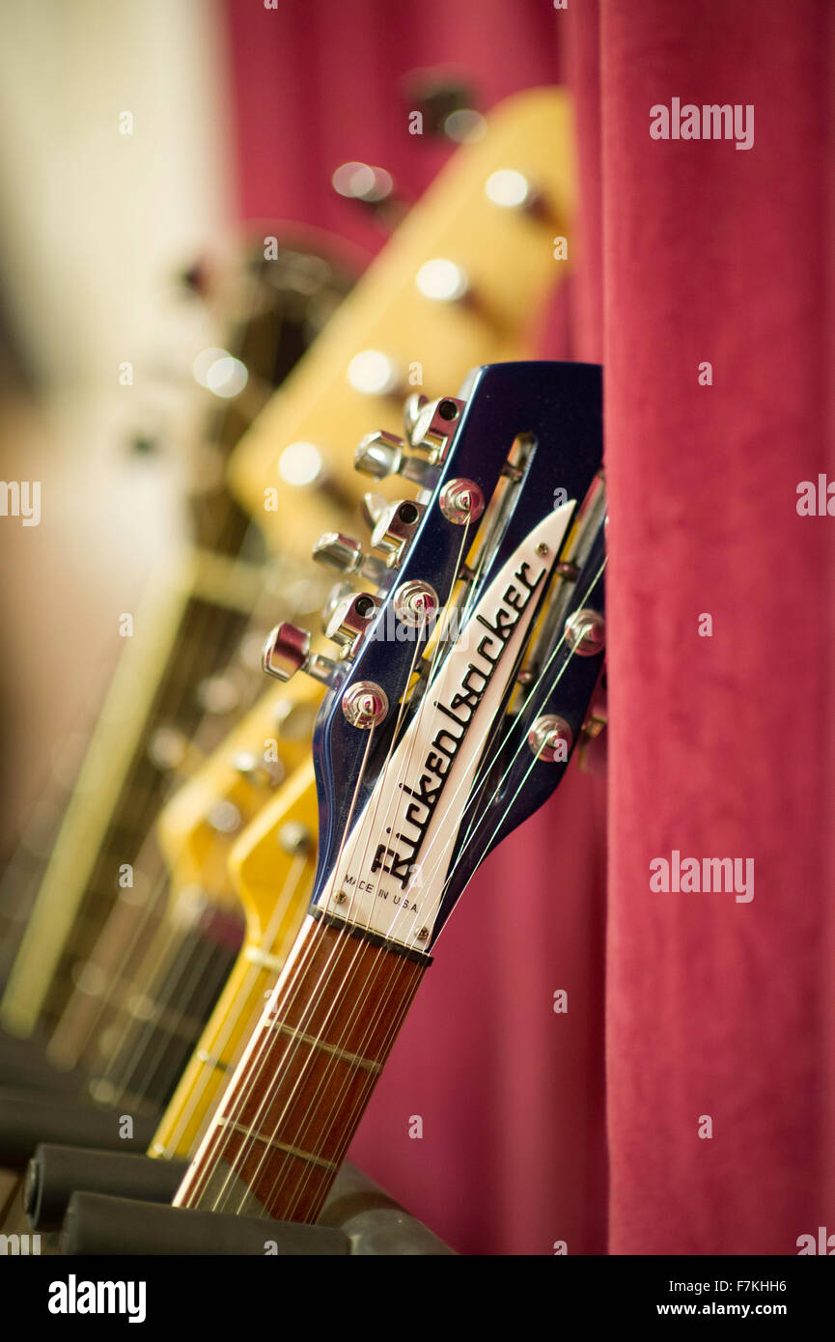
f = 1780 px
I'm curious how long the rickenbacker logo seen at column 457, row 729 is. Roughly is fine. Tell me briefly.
107 mm end to end.
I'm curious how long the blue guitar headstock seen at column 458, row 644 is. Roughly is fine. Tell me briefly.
187 mm end to end.
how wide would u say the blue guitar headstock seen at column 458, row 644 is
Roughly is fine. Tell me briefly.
roughly 103 mm
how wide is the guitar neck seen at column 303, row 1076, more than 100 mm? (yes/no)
no
